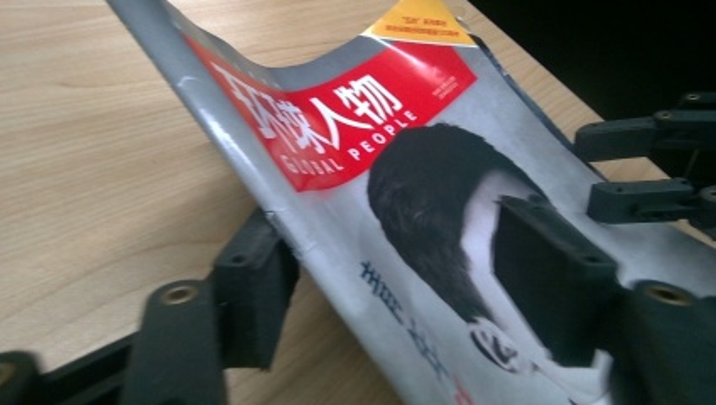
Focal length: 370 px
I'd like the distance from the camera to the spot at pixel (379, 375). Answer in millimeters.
around 152 mm

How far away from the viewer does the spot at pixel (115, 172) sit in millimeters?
around 160 mm

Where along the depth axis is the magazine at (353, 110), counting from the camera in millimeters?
around 179 mm

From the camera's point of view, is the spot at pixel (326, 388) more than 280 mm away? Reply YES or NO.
NO

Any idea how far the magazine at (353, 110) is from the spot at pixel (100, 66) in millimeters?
around 133 mm

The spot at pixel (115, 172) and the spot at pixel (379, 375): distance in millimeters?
around 144 mm

